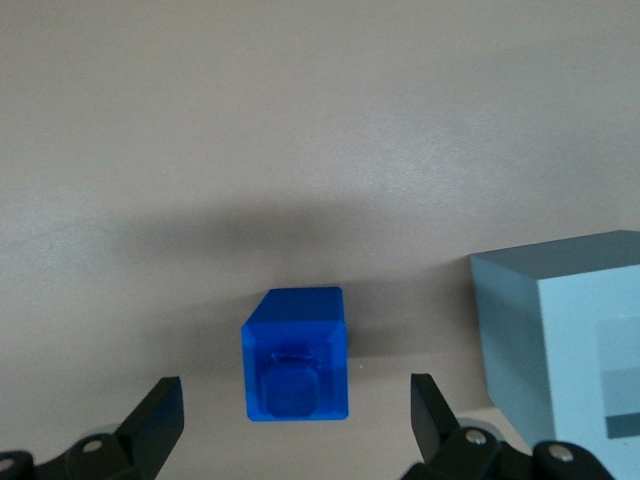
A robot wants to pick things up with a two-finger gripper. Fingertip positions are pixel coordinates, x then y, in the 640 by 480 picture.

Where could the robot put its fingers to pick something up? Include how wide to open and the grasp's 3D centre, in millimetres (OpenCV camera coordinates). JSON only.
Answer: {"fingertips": [[230, 351], [368, 349]], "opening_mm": 67, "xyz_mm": [-12, 53, 187]}

